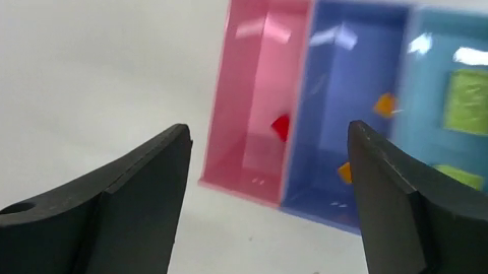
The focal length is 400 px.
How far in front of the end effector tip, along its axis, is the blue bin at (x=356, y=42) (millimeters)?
Roughly 178 millimeters ahead of the tips.
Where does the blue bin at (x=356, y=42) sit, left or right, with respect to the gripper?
The blue bin at (x=356, y=42)? right.
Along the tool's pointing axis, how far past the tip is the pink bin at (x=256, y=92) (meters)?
The pink bin at (x=256, y=92) is 0.165 meters ahead.
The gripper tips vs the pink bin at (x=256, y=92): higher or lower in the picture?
In the picture, the gripper tips appear lower than the pink bin at (x=256, y=92).
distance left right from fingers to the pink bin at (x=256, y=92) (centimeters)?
Looks like 1.9 centimeters left.
